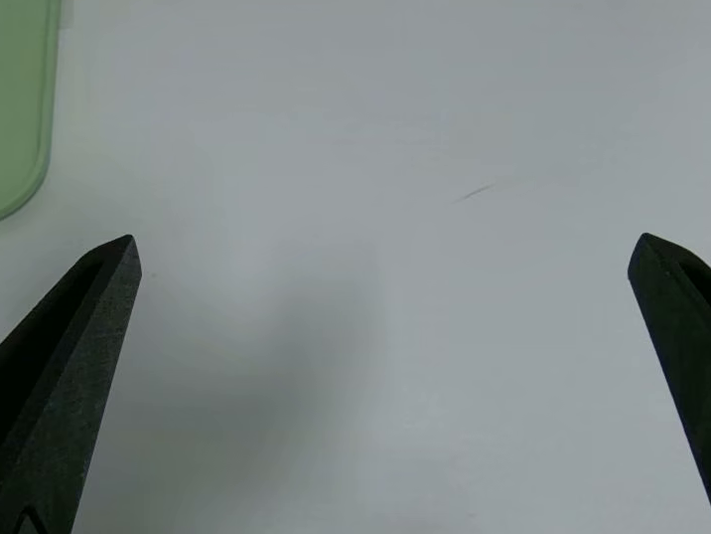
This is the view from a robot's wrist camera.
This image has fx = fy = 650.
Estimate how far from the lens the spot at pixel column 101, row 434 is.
10.1 in
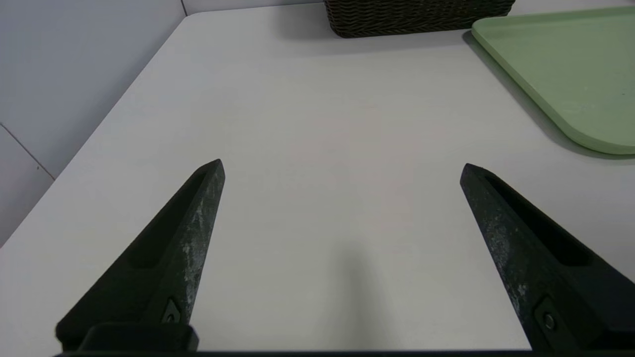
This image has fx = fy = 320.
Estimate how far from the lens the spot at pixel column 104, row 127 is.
12.8 in
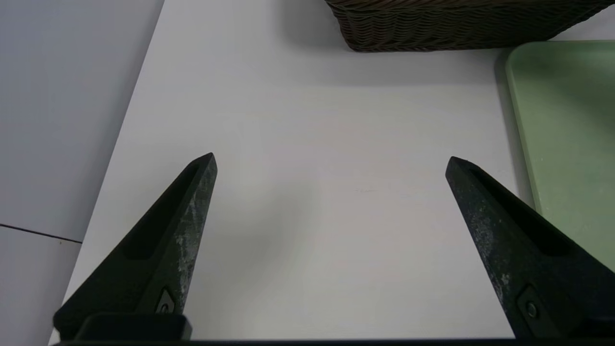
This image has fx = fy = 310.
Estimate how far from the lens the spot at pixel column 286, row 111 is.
13.5 in
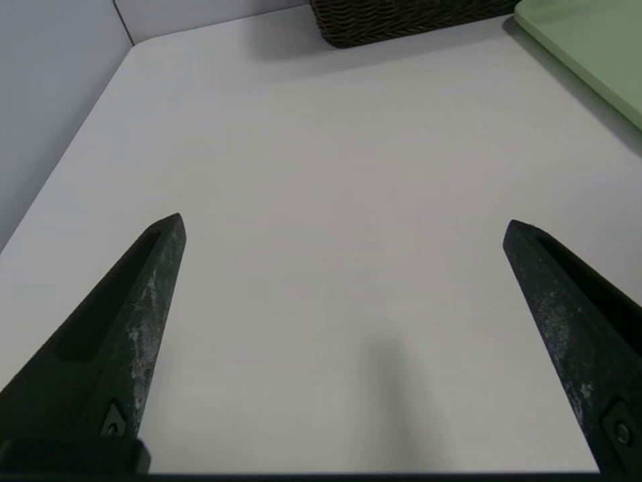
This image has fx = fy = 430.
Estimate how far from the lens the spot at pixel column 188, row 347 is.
8.4 in
